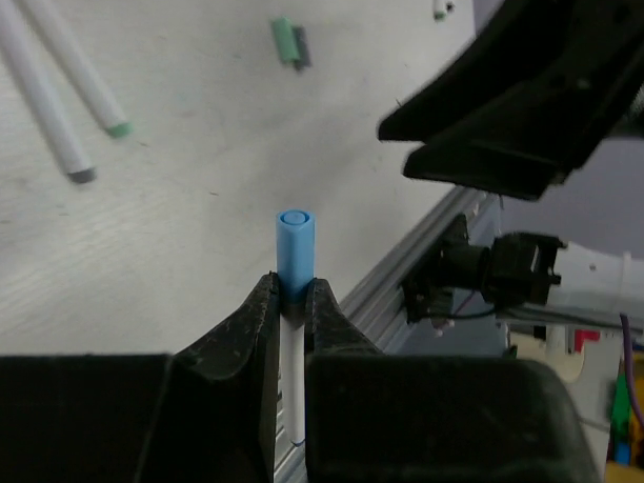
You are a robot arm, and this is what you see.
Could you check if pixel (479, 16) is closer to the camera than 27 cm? No
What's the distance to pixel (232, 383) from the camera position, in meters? 0.056 m
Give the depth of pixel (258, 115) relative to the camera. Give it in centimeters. 30.2 cm
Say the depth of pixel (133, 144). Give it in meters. 0.230 m
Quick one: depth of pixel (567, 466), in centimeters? 3.0 cm
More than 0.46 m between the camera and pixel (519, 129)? No
